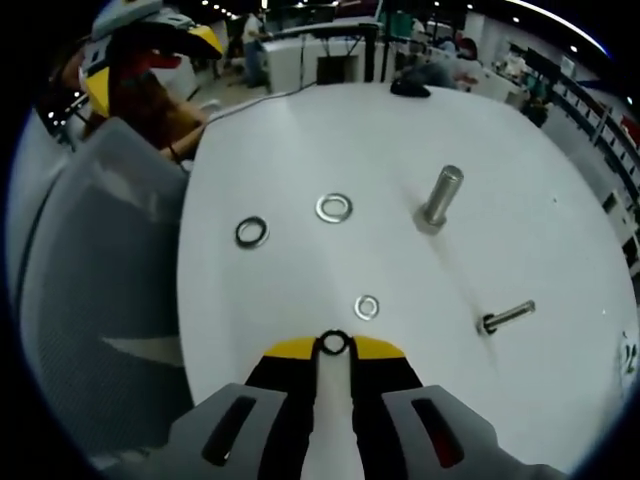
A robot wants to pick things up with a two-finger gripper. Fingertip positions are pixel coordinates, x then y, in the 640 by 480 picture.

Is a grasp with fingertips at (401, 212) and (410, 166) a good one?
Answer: No

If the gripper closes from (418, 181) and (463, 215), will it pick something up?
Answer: Yes

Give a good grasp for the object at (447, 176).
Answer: [[407, 191], [470, 204]]

